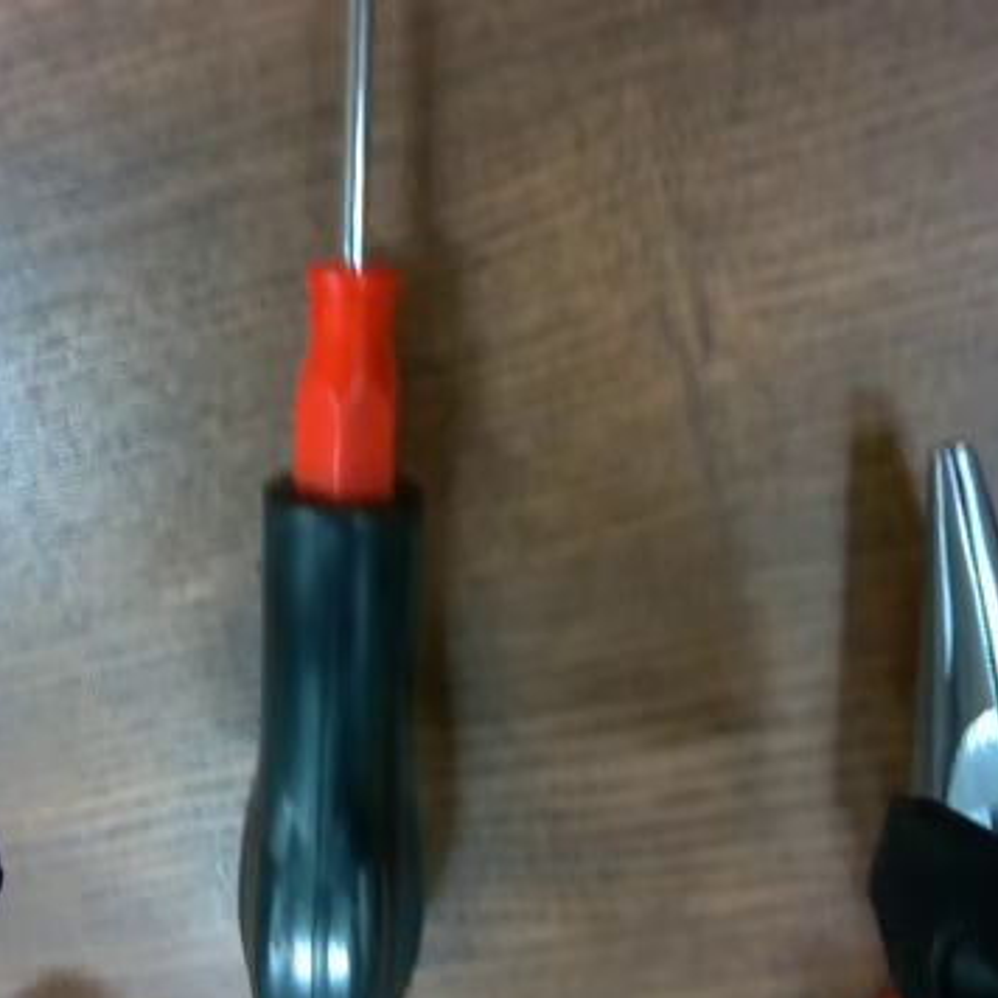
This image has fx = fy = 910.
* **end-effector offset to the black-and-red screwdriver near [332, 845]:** Left by 0.01 m, down by 0.01 m and forward by 0.01 m
